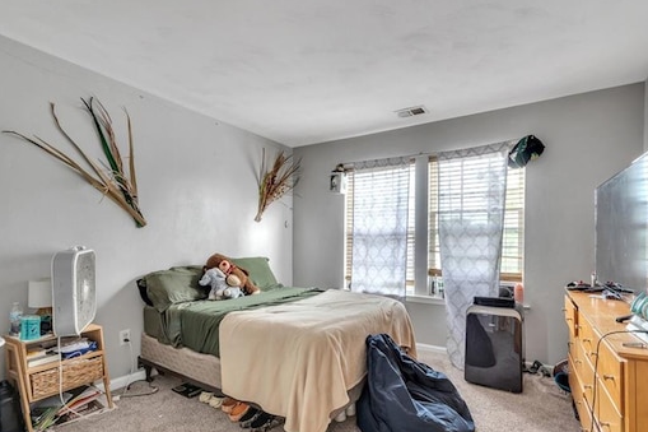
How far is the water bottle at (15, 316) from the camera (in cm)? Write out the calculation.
Opposite edges: (18, 302), (11, 334)
Real size ≈ 21.4 cm
Apparent size = √((18 − 11)² + (334 − 302)²) = 33 px
Focal length ≈ 330 px
Distance from the camera = focal length × real size ÷ apparent size = 330 × 21.4 ÷ 33 = 214.0 cm
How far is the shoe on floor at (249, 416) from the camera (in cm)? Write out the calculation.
Opposite edges: (258, 408), (241, 427)
Real size ≈ 17.7 cm
Apparent size = √((258 − 241)² + (427 − 408)²) = 25 px
Distance from the camera = focal length × real size ÷ apparent size = 330 × 17.7 ÷ 25 = 233.6 cm
